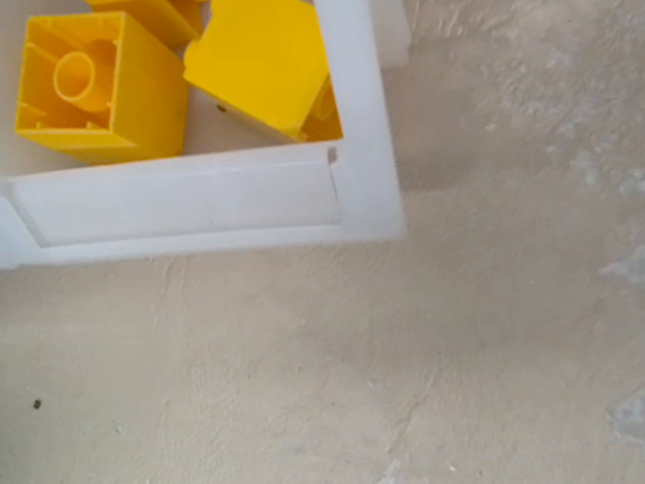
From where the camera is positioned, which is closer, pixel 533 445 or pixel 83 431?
pixel 533 445

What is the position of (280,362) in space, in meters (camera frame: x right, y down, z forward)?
(-0.013, 0.035, 0.203)

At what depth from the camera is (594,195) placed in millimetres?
183

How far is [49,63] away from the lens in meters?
0.190

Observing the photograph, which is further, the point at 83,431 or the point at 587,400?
the point at 83,431

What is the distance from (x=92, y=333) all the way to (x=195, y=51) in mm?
97

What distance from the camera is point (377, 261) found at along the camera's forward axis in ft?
0.649

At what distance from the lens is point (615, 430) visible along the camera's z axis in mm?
174

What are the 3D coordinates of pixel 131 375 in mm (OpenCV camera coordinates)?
(-63, 41, 216)

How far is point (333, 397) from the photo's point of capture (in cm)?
19.7

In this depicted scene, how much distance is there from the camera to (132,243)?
7.20 inches

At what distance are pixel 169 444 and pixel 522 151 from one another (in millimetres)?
138

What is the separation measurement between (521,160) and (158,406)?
13.3cm

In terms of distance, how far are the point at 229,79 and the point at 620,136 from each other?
0.109m

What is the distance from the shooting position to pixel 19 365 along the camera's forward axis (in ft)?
0.751

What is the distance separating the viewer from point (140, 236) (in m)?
0.181

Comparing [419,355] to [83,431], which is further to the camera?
[83,431]

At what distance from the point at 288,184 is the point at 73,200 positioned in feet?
0.201

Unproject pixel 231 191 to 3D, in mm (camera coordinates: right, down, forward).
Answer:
(-23, -12, 168)

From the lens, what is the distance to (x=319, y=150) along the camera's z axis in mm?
160

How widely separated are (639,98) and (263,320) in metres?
0.124
